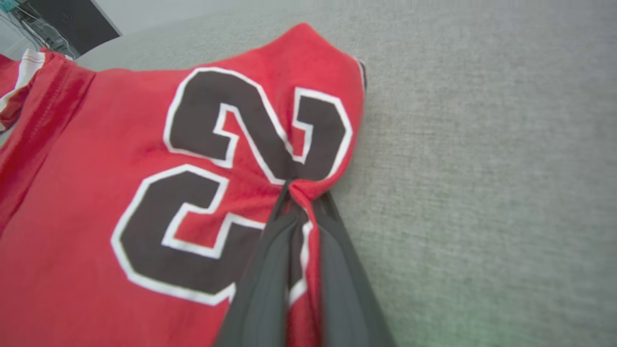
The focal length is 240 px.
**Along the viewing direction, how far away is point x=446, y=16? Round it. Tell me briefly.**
Maybe 15cm.

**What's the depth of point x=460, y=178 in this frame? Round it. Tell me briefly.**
Point x=460, y=178 sits about 9cm away.

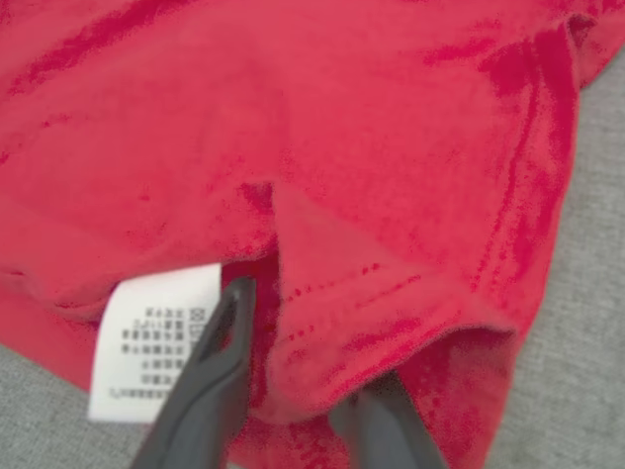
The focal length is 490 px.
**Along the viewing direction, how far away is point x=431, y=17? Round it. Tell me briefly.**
Maybe 19cm.

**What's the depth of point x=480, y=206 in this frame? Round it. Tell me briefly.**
Point x=480, y=206 sits about 14cm away.

